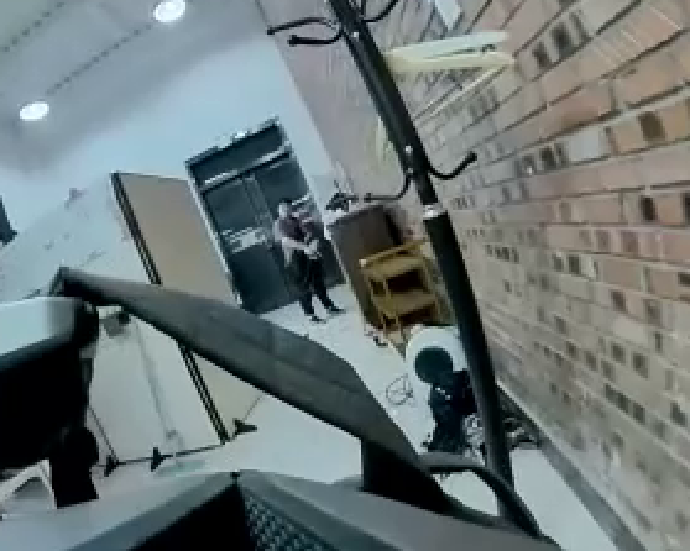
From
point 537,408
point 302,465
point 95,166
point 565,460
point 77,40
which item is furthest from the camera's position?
point 95,166

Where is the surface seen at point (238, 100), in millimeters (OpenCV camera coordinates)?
(-1565, -2802, 5446)

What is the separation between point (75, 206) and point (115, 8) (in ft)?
15.213

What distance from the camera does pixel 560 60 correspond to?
583 millimetres

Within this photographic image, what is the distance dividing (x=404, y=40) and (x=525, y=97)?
1.991 feet

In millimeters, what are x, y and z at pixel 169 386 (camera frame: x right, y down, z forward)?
(-1007, 661, 1958)

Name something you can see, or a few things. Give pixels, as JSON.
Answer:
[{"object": "black bag strap", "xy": [248, 347]}]

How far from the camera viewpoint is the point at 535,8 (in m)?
0.564

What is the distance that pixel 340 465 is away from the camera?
5.338 feet

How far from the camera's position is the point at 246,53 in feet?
17.542

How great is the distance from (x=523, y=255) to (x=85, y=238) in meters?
2.155

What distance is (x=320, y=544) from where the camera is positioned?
69mm

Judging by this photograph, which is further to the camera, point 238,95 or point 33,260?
point 238,95

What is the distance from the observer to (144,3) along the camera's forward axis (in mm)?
4462

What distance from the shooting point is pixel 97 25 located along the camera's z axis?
427.8cm

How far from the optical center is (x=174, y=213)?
233.7 centimetres

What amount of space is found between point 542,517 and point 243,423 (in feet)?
5.678

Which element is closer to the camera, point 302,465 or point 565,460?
point 565,460
